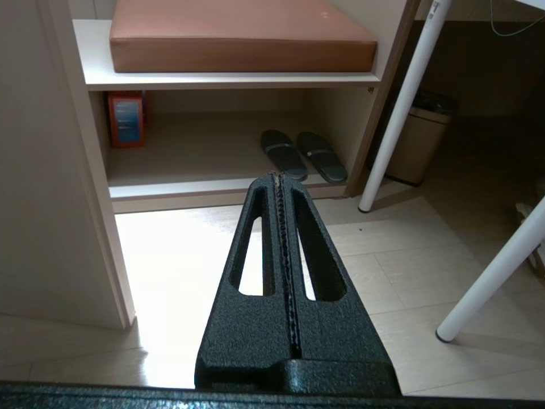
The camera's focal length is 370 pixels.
Out of pixel 235,82 and pixel 449,241, closest to the camera is pixel 235,82.
As for pixel 108,254 and pixel 438,274, the farther away is pixel 438,274.
The z-distance from the camera to pixel 98,32 is 102 centimeters.
The nearer to the camera, of pixel 158,118 and pixel 173,188, is pixel 173,188.
The segment joining pixel 438,274 and pixel 235,82 has a length of 78 centimeters.
The Euclidean distance from pixel 108,254 to pixel 449,241 measures 100 centimeters.
